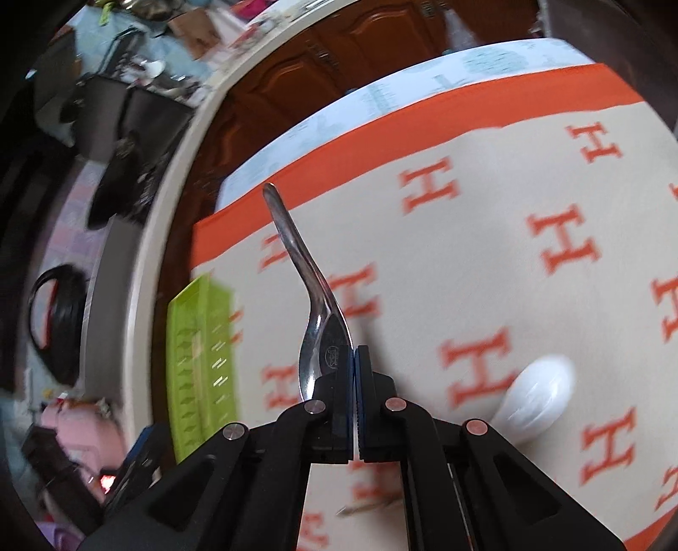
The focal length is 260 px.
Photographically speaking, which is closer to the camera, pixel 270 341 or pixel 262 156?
pixel 270 341

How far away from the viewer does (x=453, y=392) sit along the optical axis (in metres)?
0.15

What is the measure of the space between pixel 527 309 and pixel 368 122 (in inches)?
10.52

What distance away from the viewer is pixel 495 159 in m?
0.17

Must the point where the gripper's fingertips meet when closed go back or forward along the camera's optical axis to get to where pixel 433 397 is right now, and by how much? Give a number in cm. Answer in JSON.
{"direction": "forward", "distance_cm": 2.8}

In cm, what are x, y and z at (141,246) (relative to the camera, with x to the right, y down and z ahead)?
(-41.6, -8.9, 38.7)

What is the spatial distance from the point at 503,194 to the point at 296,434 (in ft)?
0.65

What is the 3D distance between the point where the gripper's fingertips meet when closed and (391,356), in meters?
0.06

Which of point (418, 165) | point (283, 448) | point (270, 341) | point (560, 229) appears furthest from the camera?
point (270, 341)

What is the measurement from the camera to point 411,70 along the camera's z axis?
0.838 ft

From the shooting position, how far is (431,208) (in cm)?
19.1

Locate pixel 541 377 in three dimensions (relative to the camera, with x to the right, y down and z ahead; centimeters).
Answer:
(11.4, 5.1, 11.9)

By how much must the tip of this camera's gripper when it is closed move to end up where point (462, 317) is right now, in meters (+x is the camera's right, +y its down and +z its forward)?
(0.073, -0.019, 0.032)

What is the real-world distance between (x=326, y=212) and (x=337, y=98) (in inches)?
29.69

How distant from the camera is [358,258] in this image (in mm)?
217

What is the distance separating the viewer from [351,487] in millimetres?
167

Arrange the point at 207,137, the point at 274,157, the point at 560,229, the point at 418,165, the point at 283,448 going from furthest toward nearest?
1. the point at 207,137
2. the point at 274,157
3. the point at 418,165
4. the point at 560,229
5. the point at 283,448

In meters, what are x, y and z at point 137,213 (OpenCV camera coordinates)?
(-0.524, -0.190, 0.454)

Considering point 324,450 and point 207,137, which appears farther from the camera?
point 207,137

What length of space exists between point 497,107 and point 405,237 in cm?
17.1

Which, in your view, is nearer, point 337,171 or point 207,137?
point 337,171

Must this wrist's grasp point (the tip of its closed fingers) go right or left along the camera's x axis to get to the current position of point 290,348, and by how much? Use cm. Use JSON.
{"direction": "left", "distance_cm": 5.7}

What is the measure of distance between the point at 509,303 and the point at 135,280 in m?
0.53

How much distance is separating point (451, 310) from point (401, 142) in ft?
0.56

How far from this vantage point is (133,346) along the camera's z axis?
0.30 m

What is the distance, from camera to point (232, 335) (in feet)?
0.94

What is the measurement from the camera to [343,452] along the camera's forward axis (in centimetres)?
6.6
